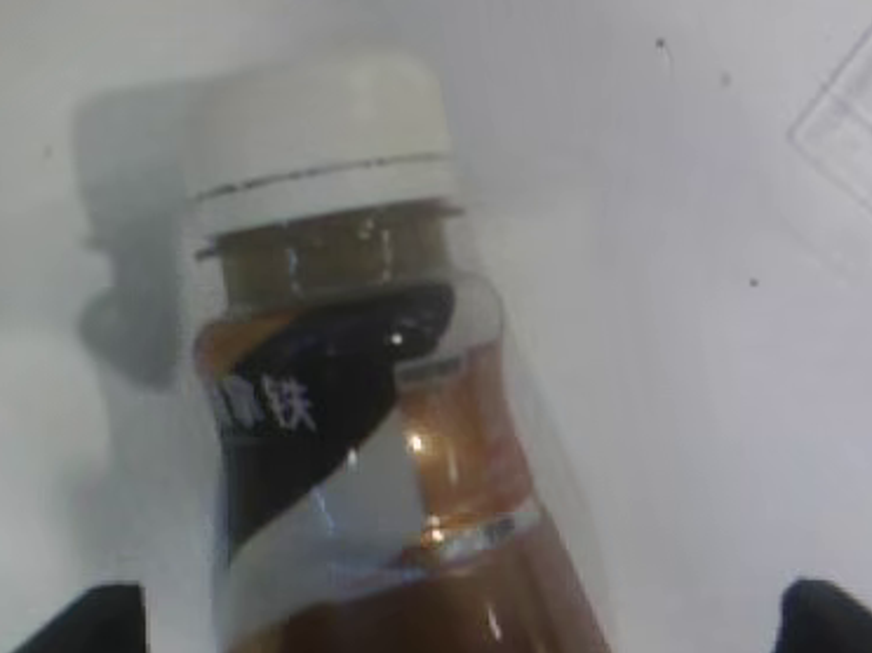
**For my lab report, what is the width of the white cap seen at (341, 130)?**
To fit around the white cap seen at (341, 130), the fingers should spread 1.7 centimetres.

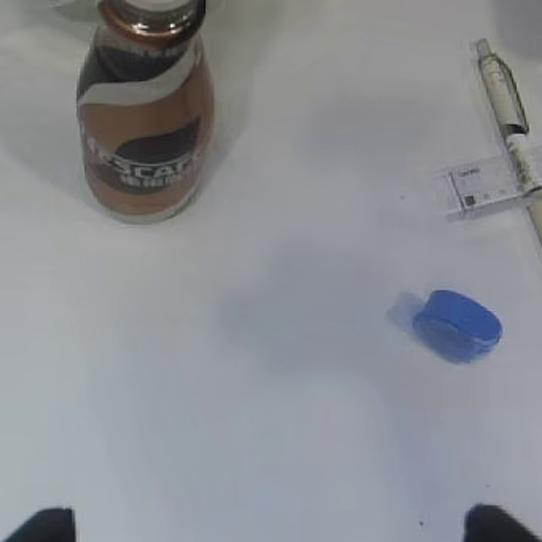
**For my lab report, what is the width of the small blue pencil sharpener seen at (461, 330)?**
To fit around the small blue pencil sharpener seen at (461, 330), the fingers should spread 3.8 centimetres.

